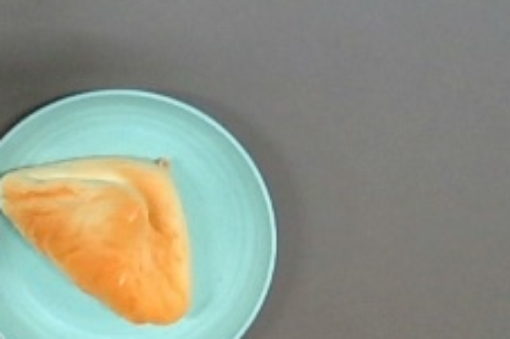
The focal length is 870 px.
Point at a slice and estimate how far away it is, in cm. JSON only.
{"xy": [106, 214], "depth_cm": 52.1}
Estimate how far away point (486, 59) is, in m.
0.555
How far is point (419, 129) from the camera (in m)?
0.561
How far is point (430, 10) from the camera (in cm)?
55.0
